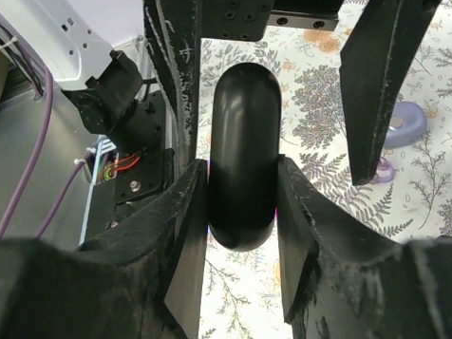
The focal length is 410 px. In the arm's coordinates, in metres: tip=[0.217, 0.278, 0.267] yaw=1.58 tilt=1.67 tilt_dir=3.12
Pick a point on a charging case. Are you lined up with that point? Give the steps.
Charging case: pixel (244, 121)
Going straight down, the gripper lands at: (241, 166)
Offset right in the image ~ 0.008 m
Offset up in the image ~ 0.003 m
Image right, in the arm's axes = (cos(yaw), sin(yaw)) = (cos(1.58), sin(1.58)) = (-0.009, 1.000)
Image up, in the arm's axes = (-sin(yaw), cos(yaw)) = (-1.000, -0.009)
Move = offset right * image right + offset up * image up = 0.008 * (-0.009, 1.000) + 0.003 * (-1.000, -0.009) = (-0.003, 0.008) m
New position = tip + move = (0.217, 0.278) + (-0.003, 0.008) = (0.214, 0.286) m
Length of the move = sqrt((-0.003)**2 + 0.008**2) = 0.009 m
Lined up (within 0.02 m)? 0.009 < 0.02, so yes
